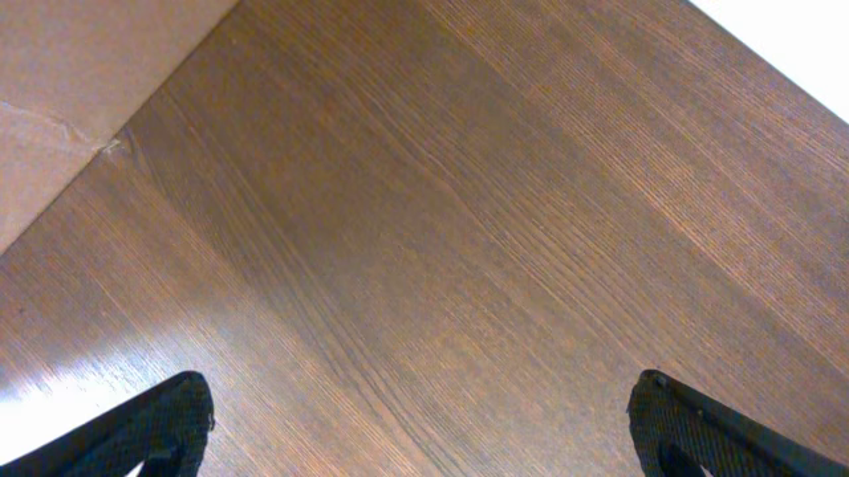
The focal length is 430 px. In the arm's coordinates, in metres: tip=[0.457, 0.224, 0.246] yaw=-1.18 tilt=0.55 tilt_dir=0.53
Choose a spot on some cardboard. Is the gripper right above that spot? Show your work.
Cardboard: at (93, 52)
Spot straight below the gripper: (452, 310)
Error right in the image ≈ -0.277 m
Error up in the image ≈ 0.200 m
Image right, in the arm's axes = (cos(yaw), sin(yaw)) = (cos(-1.18), sin(-1.18)) = (0.381, -0.925)
Image up, in the arm's axes = (-sin(yaw), cos(yaw)) = (0.925, 0.381)
Move = error right * image right + error up * image up = -0.277 * (0.381, -0.925) + 0.200 * (0.925, 0.381) = (0.079, 0.332) m
Goal = tip + move = (0.457, 0.224) + (0.079, 0.332) = (0.536, 0.556) m
Distance to move = sqrt(0.079^2 + 0.332^2) = 0.341 m
Lined up (within 0.02 m)? 0.341 >= 0.02, so no
